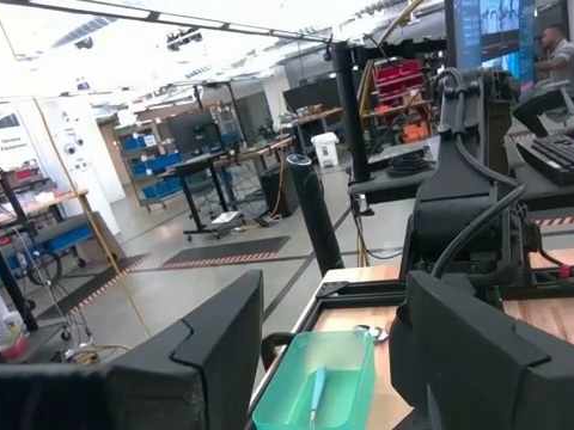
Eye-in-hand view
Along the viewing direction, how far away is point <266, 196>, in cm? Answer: It's about 490.6 cm away.
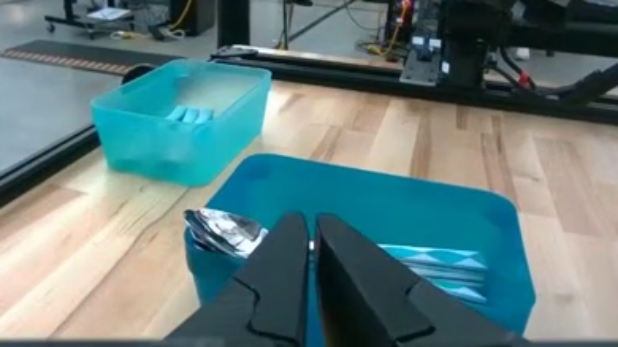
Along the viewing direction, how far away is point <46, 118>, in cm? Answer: It's about 269.4 cm away.
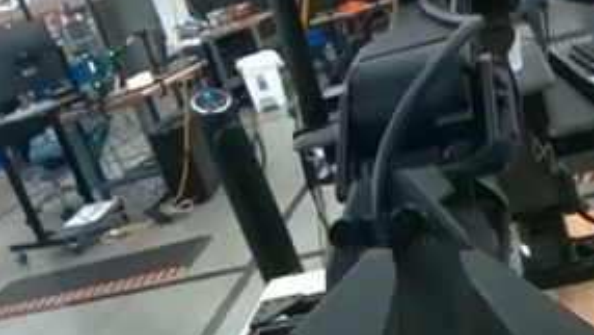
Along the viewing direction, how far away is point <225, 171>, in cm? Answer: It's about 211.4 cm away.
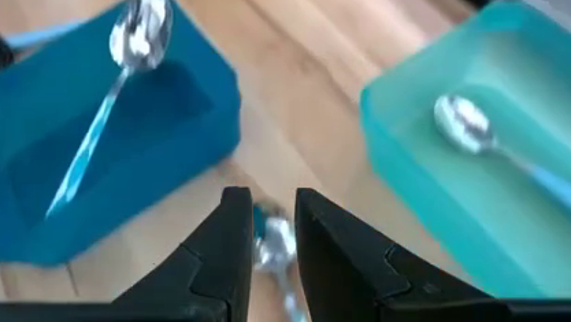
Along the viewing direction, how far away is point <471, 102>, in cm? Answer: It's about 31.8 cm away.
